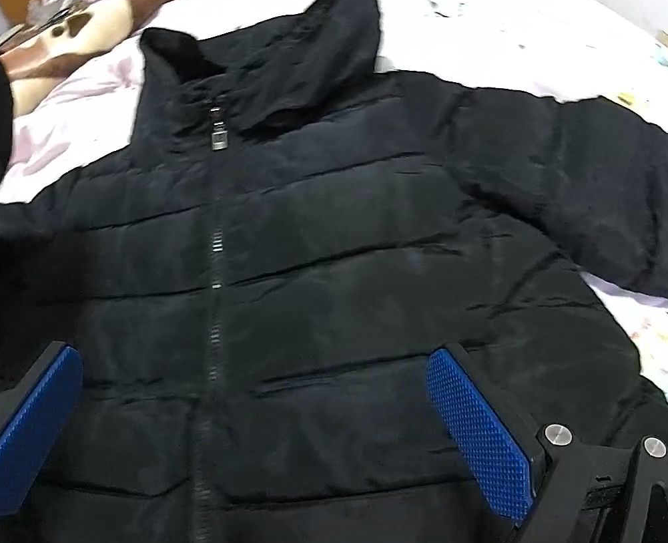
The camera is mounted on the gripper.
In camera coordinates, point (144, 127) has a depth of 385mm.
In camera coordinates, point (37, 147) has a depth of 501mm.
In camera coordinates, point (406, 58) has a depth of 455mm.
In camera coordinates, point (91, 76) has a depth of 637mm.
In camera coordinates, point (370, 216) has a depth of 287mm.
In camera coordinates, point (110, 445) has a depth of 206mm.
